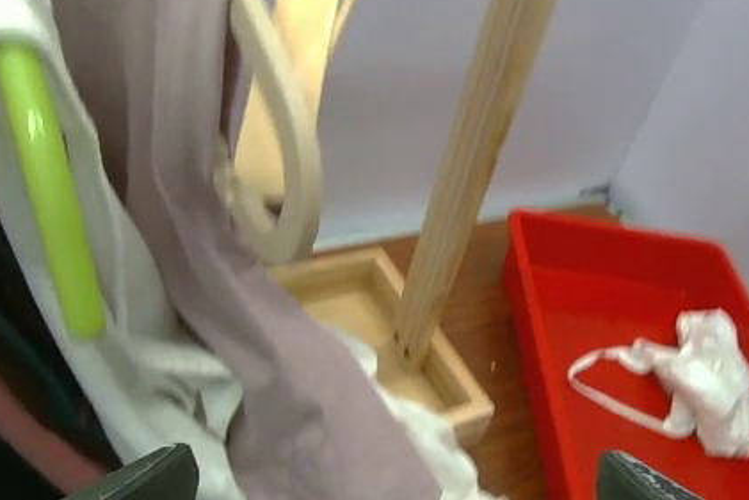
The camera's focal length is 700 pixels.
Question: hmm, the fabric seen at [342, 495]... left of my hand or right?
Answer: Left, that's it.

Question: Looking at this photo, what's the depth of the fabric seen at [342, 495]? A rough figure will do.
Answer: It's roughly 49cm from the lens.

